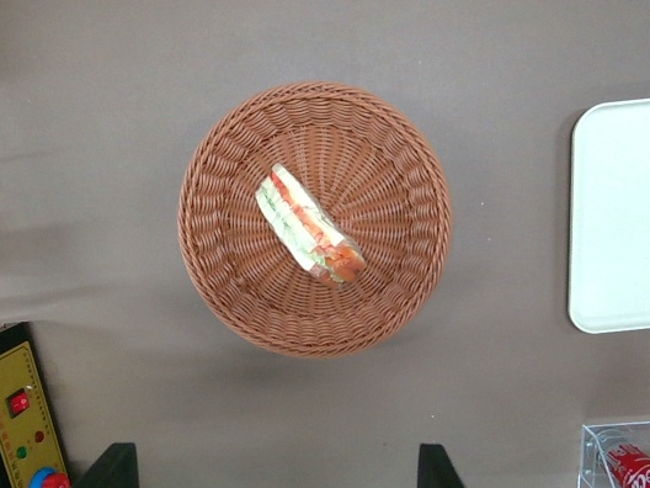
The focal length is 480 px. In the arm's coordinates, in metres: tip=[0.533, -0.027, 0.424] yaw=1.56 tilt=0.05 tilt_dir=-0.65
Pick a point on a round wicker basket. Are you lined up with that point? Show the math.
Round wicker basket: at (229, 280)
Going straight down, the gripper lands at: (316, 268)
Gap right in the picture: about -0.101 m
Gap up in the picture: about -0.009 m
Picture right, in the arm's axes = (cos(yaw), sin(yaw)) = (cos(1.56), sin(1.56)) = (0.011, 1.000)
Picture up, in the arm's axes = (-sin(yaw), cos(yaw)) = (-1.000, 0.011)
Move = gap right * picture right + gap up * picture up = -0.101 * (0.011, 1.000) + (-0.009) * (-1.000, 0.011) = (0.008, -0.101) m
Target = tip + move = (0.533, -0.027) + (0.008, -0.101) = (0.541, -0.128) m
Distance to move = sqrt(0.008^2 + (-0.101)^2) = 0.101 m
Lined up (within 0.02 m)? 0.101 >= 0.02, so no
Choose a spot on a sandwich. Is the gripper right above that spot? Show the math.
Sandwich: at (308, 223)
Going straight down, the gripper lands at: (316, 268)
Gap right in the picture: about -0.004 m
Gap up in the picture: about 0.060 m
Picture right, in the arm's axes = (cos(yaw), sin(yaw)) = (cos(1.56), sin(1.56)) = (0.011, 1.000)
Picture up, in the arm's axes = (-sin(yaw), cos(yaw)) = (-1.000, 0.011)
Move = gap right * picture right + gap up * picture up = -0.004 * (0.011, 1.000) + 0.060 * (-1.000, 0.011) = (-0.060, -0.003) m
Target = tip + move = (0.533, -0.027) + (-0.060, -0.003) = (0.473, -0.030) m
Distance to move = sqrt((-0.060)^2 + (-0.003)^2) = 0.060 m
Lined up (within 0.02 m)? 0.060 >= 0.02, so no
